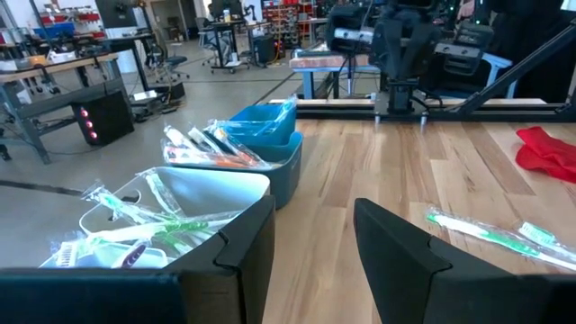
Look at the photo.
Which object lies further away from the lens, the spot at pixel (x=392, y=46) or the spot at pixel (x=121, y=138)? Return JSON. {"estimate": "spot at pixel (x=121, y=138)"}
Which object lies further away from the lens, the spot at pixel (x=165, y=16) or the spot at pixel (x=275, y=292)? Return JSON. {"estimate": "spot at pixel (x=165, y=16)"}
Which object lies further away from the lens, the spot at pixel (x=277, y=243) or the spot at pixel (x=112, y=155)? Return JSON. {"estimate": "spot at pixel (x=112, y=155)"}
How far does the camera sit from the spot at pixel (x=268, y=183)? (Unit: m) Return JSON. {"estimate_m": 0.362}
Checking: how far is the spot at pixel (x=165, y=16) from the spot at pixel (x=121, y=138)? (Unit: m) Return JSON. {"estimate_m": 2.634}
How far does the spot at pixel (x=277, y=243) sit from the spot at pixel (x=275, y=292)? (Unit: m) Return JSON. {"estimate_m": 0.075}
